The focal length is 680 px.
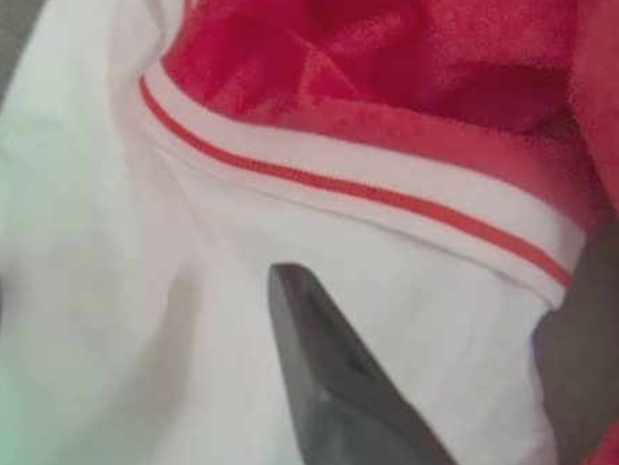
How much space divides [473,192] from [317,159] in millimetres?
35

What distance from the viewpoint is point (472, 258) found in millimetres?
164

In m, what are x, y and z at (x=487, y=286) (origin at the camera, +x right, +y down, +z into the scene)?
(0.038, 0.012, 0.166)

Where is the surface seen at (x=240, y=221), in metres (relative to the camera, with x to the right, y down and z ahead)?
(-0.015, -0.002, 0.148)

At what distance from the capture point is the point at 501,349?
16.7 cm

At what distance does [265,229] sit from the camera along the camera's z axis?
0.491 ft

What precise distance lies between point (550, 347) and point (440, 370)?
37 mm

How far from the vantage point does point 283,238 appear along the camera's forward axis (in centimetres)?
15.1

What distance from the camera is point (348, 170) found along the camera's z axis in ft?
0.516

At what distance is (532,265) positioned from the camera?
168 mm

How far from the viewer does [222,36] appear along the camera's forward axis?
0.495ft

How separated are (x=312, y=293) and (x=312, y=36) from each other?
0.278 ft

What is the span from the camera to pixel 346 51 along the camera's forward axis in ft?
0.537

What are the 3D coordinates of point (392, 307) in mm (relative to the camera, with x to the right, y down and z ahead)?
(17, 16, 158)

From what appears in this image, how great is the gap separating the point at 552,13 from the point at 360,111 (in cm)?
4.7

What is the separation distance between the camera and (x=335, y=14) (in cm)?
16.2

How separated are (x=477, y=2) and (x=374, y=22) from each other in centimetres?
2.2

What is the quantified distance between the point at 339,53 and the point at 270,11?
0.063 ft
